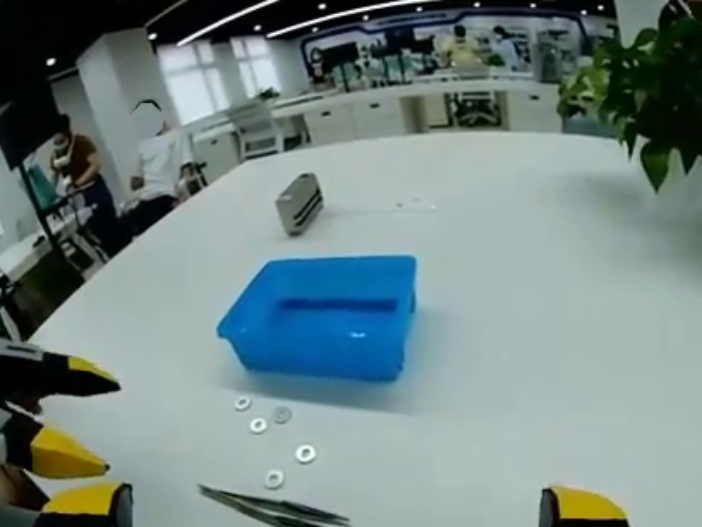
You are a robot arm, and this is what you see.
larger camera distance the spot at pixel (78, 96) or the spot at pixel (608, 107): The spot at pixel (78, 96)
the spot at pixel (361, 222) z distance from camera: 22.5 inches
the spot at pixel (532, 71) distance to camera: 96.9 inches
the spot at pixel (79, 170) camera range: 73.1 inches
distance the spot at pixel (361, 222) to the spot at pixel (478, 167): 12.2 inches
